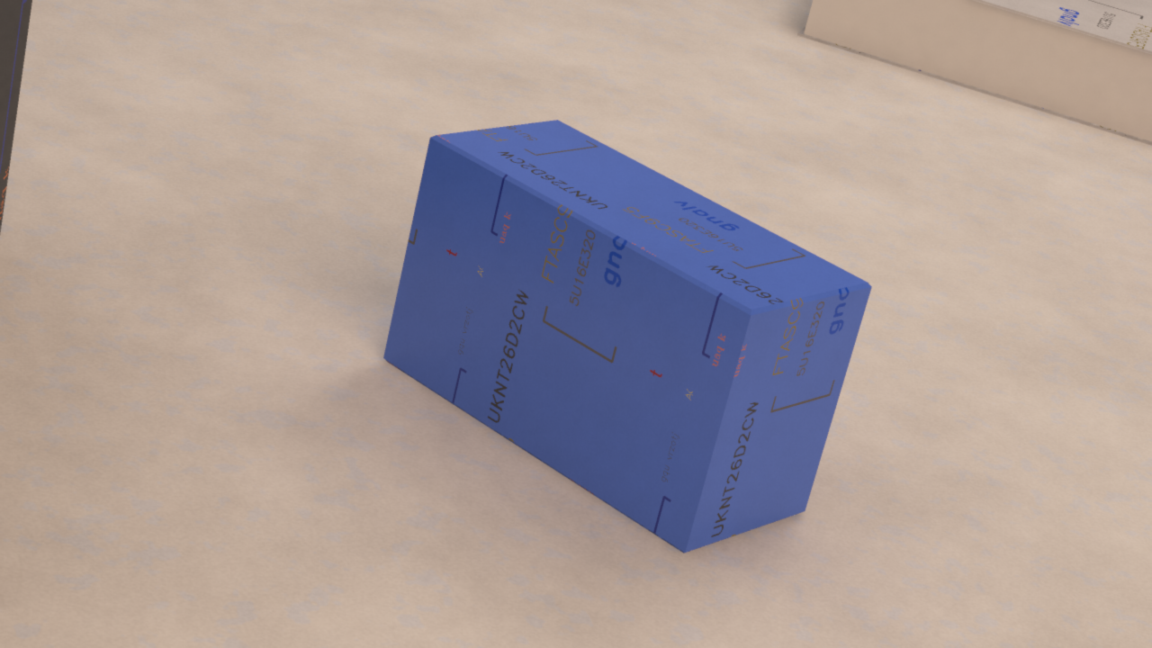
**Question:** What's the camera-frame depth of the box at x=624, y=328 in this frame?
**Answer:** The box at x=624, y=328 sits about 474 mm away.

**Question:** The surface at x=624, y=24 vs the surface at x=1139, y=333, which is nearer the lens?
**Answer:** It looks like the surface at x=1139, y=333 is nearer.

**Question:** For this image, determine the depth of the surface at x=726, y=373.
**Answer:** The depth is 458 mm.

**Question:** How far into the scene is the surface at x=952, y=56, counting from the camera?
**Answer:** I'd estimate 848 mm.

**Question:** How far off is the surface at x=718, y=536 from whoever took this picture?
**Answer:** Around 479 mm.

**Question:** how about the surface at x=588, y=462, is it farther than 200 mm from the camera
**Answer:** Yes.

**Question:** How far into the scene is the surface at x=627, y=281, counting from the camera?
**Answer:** The surface at x=627, y=281 sits about 471 mm away.

